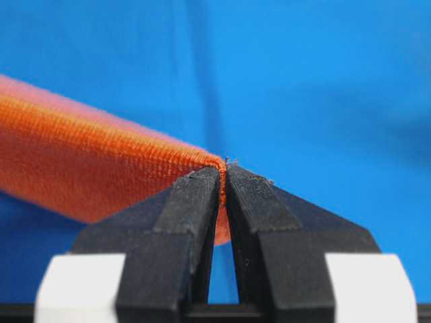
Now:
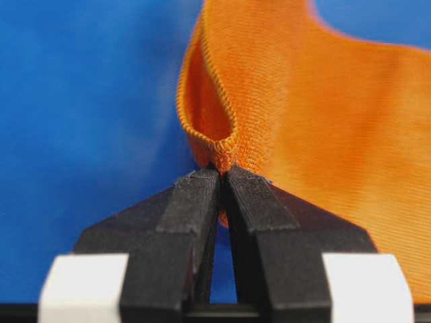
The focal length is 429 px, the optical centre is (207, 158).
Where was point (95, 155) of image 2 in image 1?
out of view
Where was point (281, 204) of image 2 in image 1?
on the gripper
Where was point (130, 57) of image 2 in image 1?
out of view
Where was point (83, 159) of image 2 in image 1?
out of view
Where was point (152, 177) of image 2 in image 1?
out of view
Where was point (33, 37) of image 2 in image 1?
out of view
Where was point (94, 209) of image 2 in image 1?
out of view
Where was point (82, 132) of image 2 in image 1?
out of view
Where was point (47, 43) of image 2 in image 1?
out of view
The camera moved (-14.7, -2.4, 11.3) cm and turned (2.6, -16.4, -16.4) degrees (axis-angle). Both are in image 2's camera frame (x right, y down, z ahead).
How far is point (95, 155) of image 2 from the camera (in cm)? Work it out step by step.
In image 1: out of view, so can't triangulate
Estimated depth ~ 24.3 cm
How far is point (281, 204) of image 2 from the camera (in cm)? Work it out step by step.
In image 1: it moves with the camera, so can't triangulate
Estimated depth ~ 9.8 cm
